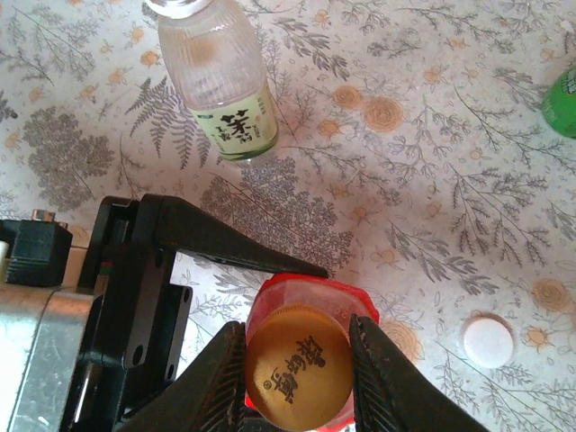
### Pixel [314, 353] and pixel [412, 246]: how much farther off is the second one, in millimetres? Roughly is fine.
Around 228 millimeters deeper.

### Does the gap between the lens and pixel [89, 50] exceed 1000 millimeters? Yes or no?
No

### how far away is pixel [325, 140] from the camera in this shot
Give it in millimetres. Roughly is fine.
349 millimeters from the camera.

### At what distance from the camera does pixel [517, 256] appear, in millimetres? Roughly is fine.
Roughly 306 millimeters from the viewpoint.

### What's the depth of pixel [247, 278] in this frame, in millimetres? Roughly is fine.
I'd say 323 millimeters.

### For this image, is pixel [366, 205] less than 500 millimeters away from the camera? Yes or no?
Yes

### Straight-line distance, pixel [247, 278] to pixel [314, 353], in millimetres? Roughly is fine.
Estimated: 239 millimeters.

